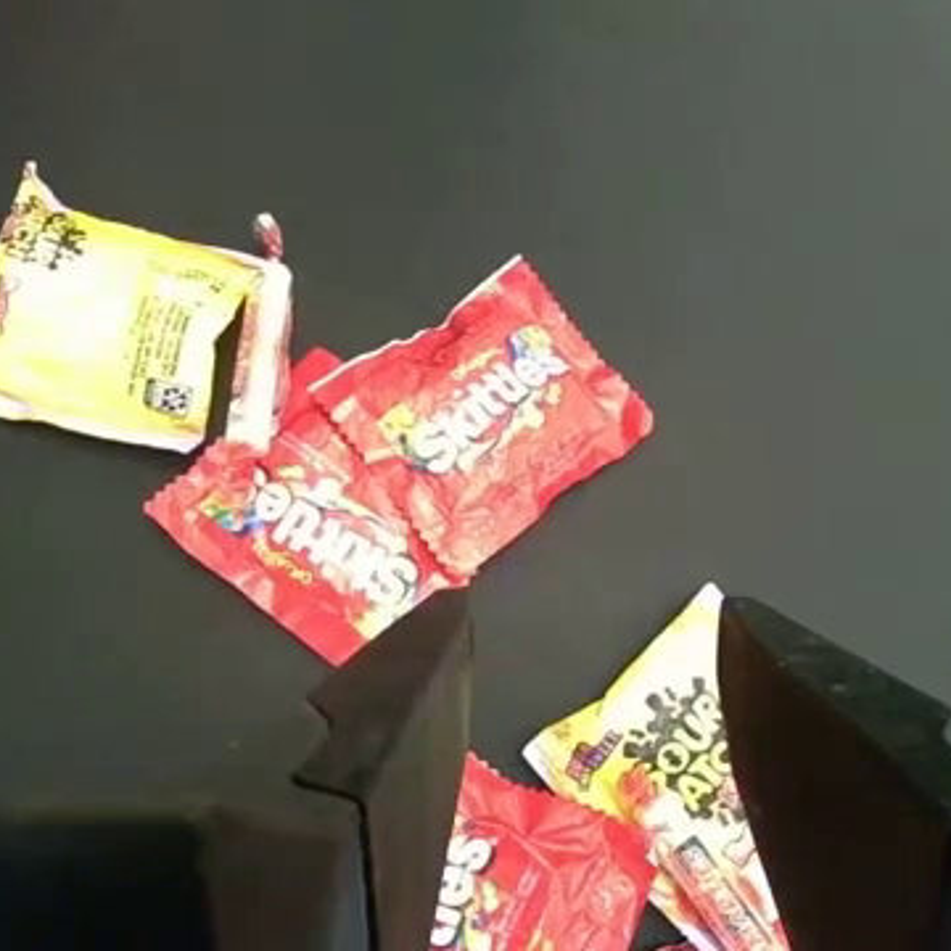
Query: How far are the pincers' tips from the yellow packet at (114,299) (cm)? Answer in a sentence.
Result: I estimate 19.8 cm.
Query: distance left right from fingers to the red packet at (484,400) (cm)? Tell me briefly.
Result: Around 2.4 cm left.
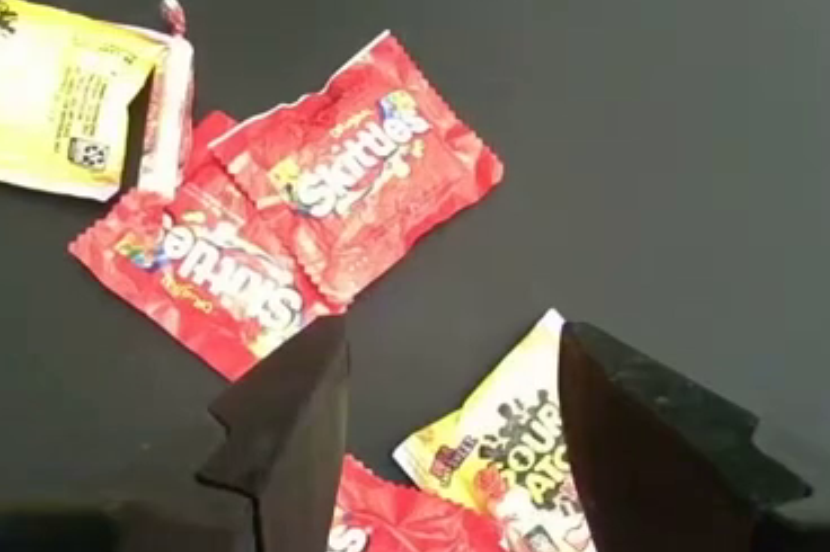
Query: How far are the pincers' tips from the red packet at (359,154) (cm)? Answer in a sentence.
Result: I estimate 15.4 cm.
Query: distance left right from fingers to the yellow packet at (14,120) (cm)? Tell me briefly.
Result: Around 13.7 cm left.
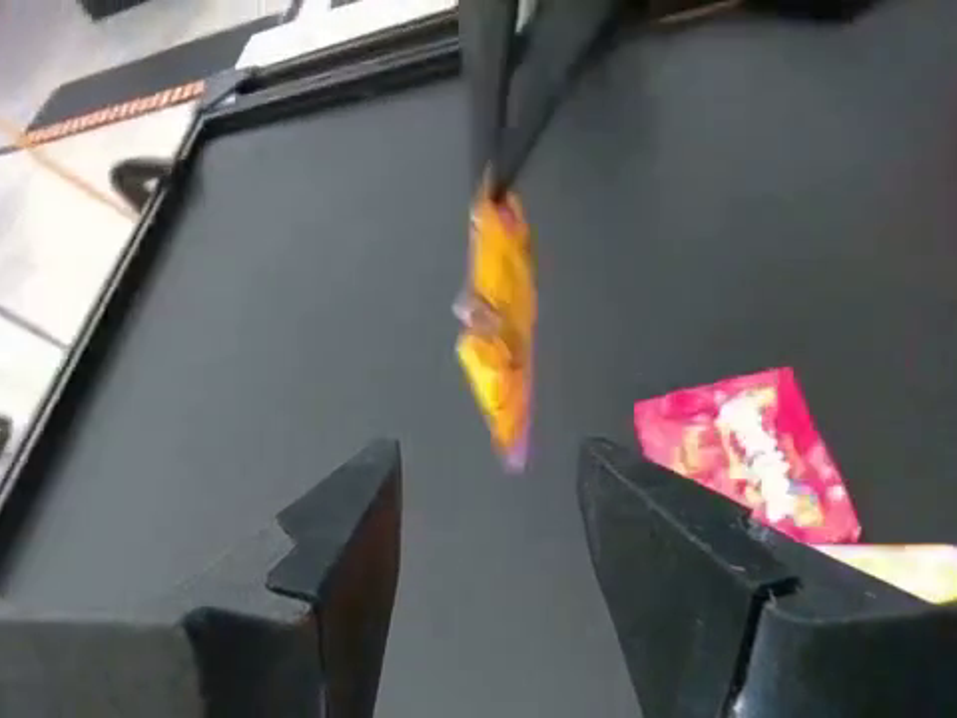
Query: How far are the pincers' tips from the red packet at (726,429) (cm)? Answer in a sentence.
Result: I estimate 22.5 cm.
Query: distance left right from fingers to the yellow packet at (495,308) (cm)? Tell me briefly.
Result: Around 0.7 cm right.
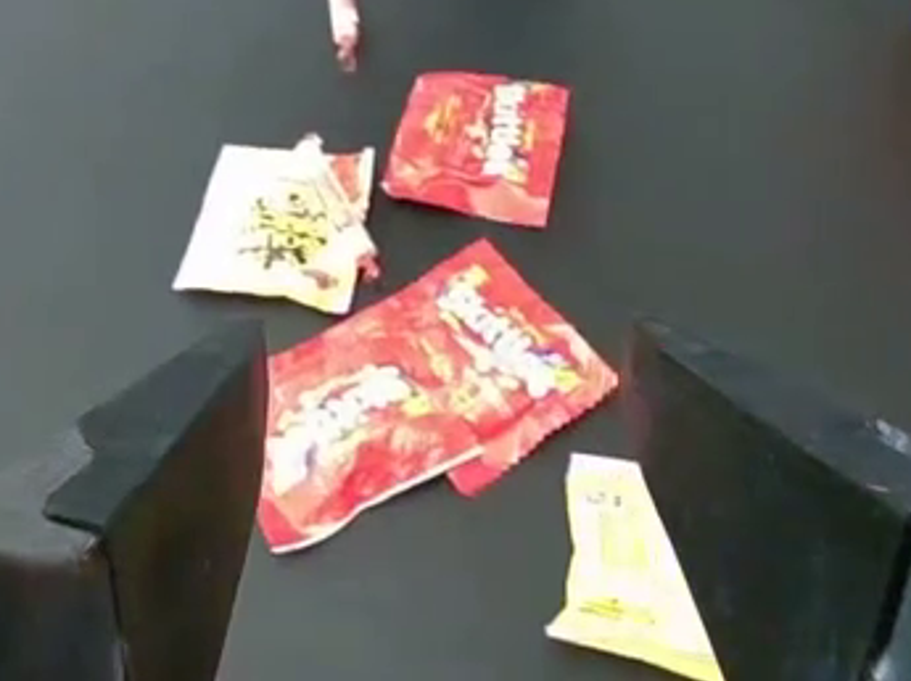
Query: How far are the pincers' tips from the red packet at (479,141) (cm)? Answer in a sentence.
Result: I estimate 28.7 cm.
Query: distance left right from fingers to the yellow packet at (632,616) (cm)? Tell me briefly.
Result: Around 7.2 cm right.
